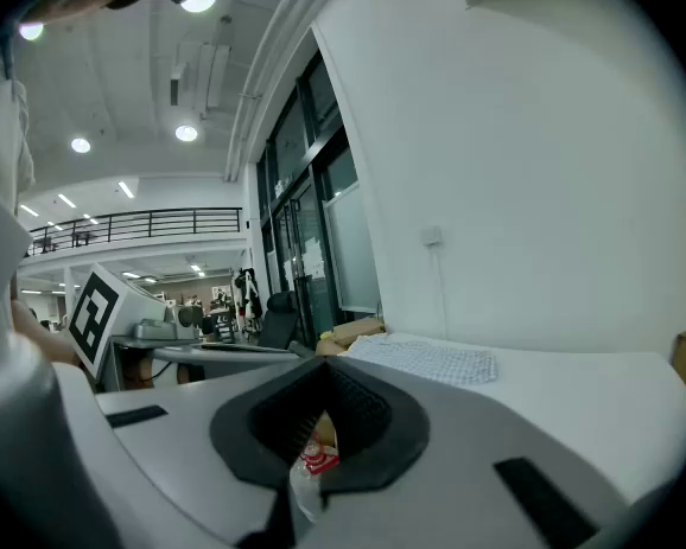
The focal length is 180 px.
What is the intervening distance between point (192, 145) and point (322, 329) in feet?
16.97

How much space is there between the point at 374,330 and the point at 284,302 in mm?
717

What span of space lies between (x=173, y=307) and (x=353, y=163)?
2029 mm

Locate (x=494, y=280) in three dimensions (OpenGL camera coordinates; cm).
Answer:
(63.4, -2.7, -63.6)

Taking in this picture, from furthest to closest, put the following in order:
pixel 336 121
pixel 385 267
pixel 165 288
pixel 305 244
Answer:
pixel 165 288 → pixel 305 244 → pixel 336 121 → pixel 385 267

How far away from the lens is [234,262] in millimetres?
4809

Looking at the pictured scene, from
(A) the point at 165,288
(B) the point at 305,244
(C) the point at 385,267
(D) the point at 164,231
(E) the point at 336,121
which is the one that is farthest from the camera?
(A) the point at 165,288

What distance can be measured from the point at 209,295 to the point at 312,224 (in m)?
4.42

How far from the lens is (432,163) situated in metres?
0.76

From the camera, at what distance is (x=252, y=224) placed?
154.75 inches

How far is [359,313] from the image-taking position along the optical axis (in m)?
1.93

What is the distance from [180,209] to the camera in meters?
3.38

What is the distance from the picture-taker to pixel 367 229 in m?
1.62

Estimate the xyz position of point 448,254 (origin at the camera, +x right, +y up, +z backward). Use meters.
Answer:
(0.497, 0.093, -0.786)

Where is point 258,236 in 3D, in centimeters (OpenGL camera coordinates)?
(-204.9, 92.3, -399.8)

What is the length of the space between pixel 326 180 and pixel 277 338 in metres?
1.89

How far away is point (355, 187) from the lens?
5.404 feet

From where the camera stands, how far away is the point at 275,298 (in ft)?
4.62

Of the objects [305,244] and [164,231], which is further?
[164,231]

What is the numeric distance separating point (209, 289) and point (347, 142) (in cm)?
534.2

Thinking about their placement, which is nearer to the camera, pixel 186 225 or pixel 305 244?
pixel 305 244

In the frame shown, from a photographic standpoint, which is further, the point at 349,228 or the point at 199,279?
the point at 199,279

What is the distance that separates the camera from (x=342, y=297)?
204.6cm
